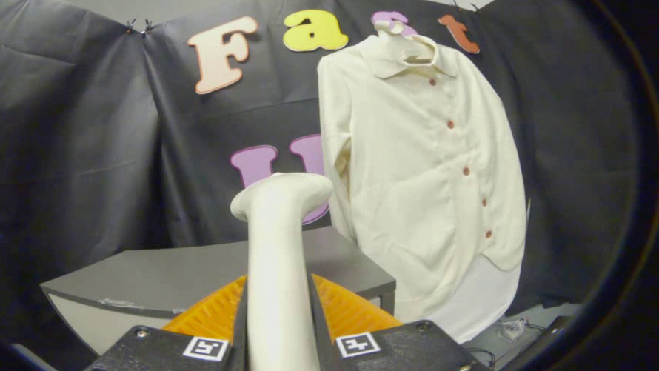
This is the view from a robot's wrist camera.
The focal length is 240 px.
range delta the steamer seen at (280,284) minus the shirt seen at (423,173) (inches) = -11.0
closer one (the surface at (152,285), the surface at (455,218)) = surface at (152,285)
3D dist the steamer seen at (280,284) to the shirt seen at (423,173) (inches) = 13.6
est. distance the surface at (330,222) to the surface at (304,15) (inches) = 35.4
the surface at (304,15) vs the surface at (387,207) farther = surface at (304,15)
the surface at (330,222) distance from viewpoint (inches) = 29.4
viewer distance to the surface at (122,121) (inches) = 19.8
